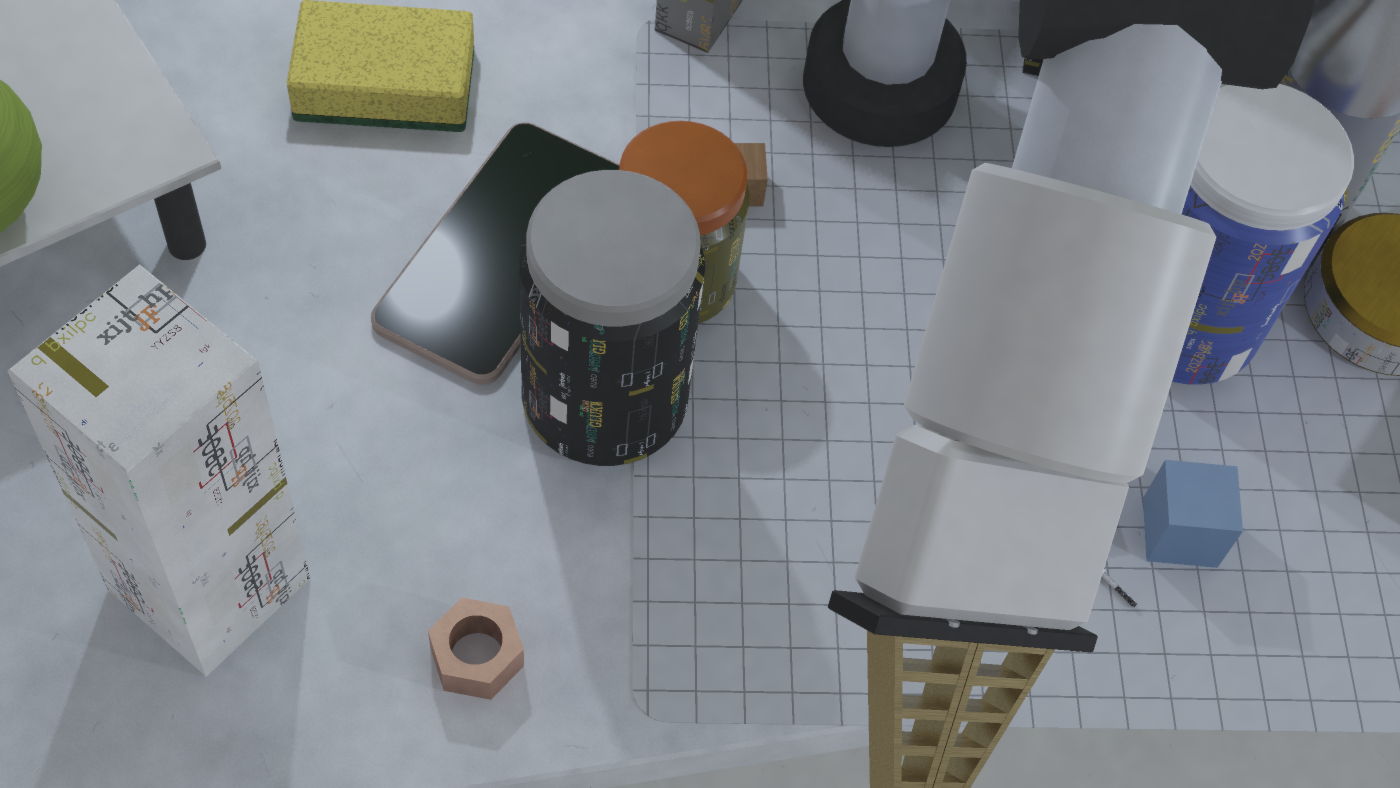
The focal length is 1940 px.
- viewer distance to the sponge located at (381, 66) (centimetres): 103.1
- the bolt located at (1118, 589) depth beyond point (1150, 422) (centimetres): 37.7
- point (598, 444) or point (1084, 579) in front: point (1084, 579)
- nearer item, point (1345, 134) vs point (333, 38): point (1345, 134)
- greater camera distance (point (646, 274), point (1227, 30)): point (646, 274)
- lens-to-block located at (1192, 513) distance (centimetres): 91.8
